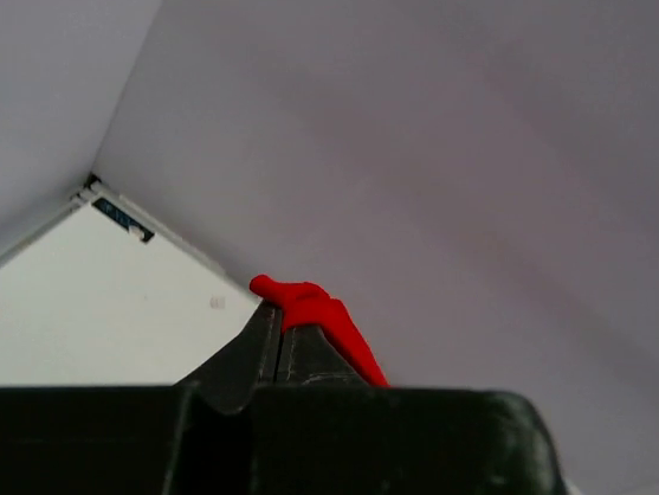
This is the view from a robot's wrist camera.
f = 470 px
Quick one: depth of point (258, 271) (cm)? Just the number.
84.2

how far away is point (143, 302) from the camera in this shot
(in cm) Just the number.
69.0

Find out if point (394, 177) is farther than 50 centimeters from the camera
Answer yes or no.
yes

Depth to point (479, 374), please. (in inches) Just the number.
33.9

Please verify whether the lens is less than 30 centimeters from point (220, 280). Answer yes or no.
no

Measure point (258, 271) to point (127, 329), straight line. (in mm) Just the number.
264

